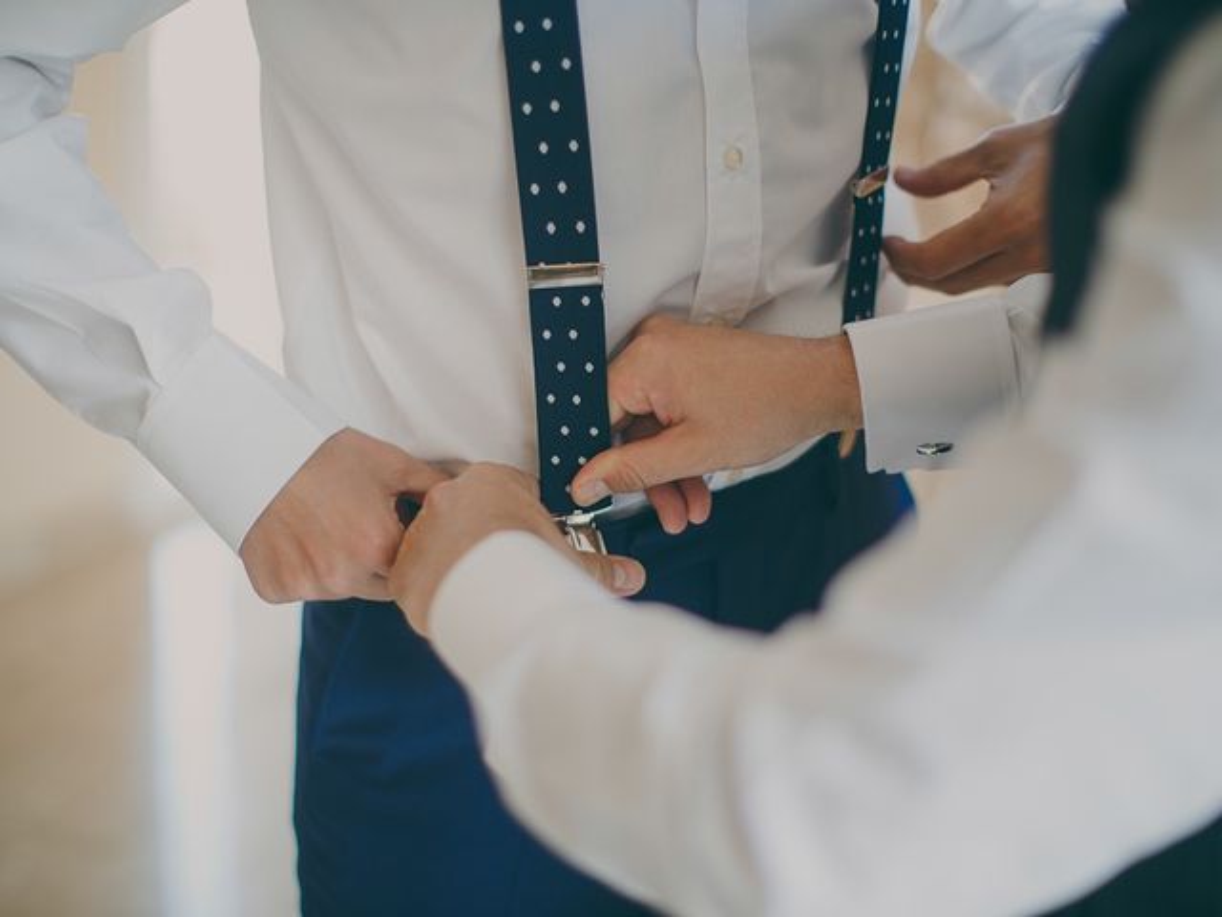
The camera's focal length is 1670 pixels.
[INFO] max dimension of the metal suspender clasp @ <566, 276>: 39 millimetres
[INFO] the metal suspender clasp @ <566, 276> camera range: 833 millimetres
